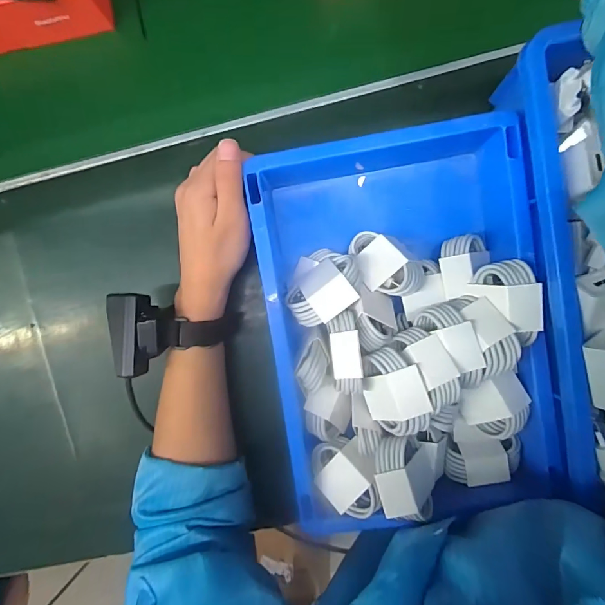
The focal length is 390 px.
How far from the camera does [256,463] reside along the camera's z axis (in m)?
0.386

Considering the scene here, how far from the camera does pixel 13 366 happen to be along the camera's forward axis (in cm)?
38.9

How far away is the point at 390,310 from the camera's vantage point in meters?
0.323

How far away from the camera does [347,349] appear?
11.45 inches

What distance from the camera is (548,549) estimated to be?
0.690ft

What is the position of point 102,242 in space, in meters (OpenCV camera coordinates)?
(-0.197, -0.059, 0.379)

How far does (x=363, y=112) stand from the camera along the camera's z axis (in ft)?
1.177

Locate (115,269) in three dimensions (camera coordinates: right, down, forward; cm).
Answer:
(-18.4, -3.3, 38.0)

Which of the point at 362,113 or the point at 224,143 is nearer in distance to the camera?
the point at 224,143

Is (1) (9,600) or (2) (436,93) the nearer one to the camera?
(2) (436,93)

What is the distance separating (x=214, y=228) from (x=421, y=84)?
0.227 meters

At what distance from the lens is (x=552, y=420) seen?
11.60 inches

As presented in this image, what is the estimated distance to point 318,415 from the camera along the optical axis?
0.321 m

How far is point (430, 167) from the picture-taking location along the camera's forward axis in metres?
0.345

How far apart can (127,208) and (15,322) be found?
163 mm

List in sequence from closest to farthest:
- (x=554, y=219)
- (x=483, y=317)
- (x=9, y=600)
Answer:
(x=554, y=219)
(x=483, y=317)
(x=9, y=600)

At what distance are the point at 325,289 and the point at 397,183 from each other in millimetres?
128

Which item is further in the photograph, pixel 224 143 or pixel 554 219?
pixel 224 143

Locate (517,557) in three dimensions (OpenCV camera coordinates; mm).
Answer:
(121, 143, 216)

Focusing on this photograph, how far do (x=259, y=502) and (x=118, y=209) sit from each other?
1.050 feet

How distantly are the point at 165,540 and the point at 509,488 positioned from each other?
0.284 m

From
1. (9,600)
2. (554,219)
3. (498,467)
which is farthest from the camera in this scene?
(9,600)

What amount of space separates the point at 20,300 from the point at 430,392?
1.292 ft
